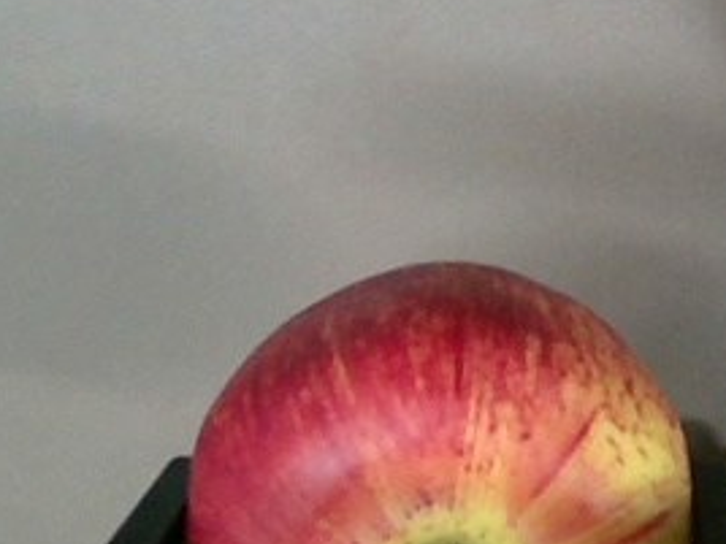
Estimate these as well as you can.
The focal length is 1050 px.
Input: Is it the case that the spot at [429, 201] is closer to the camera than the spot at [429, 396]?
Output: No.
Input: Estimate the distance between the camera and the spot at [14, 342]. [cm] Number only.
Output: 31.6
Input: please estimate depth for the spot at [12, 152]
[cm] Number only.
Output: 30.3
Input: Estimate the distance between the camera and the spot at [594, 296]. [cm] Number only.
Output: 29.2
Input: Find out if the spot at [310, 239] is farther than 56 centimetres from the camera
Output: No.
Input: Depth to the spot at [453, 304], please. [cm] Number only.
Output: 14.1
